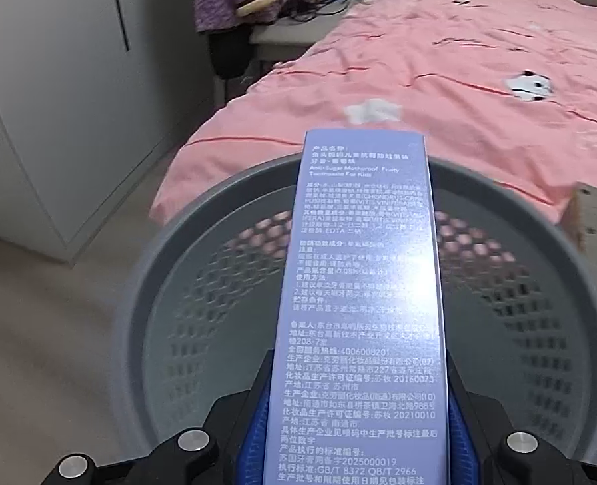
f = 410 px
Camera distance of pixel (349, 46)? Roughly is fine.
74 centimetres.
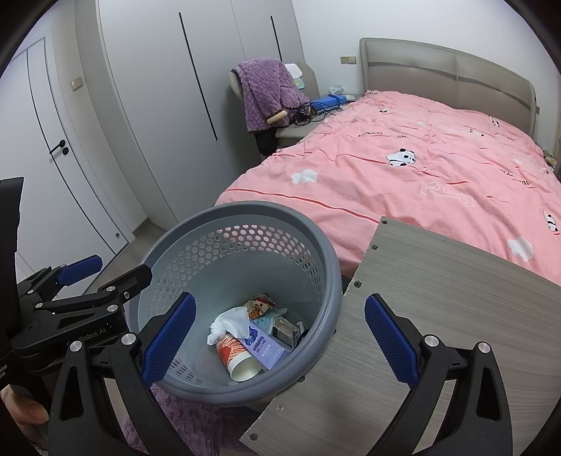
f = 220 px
Camera distance of the wardrobe at (168, 105)? Roughly is fine.
91 centimetres.
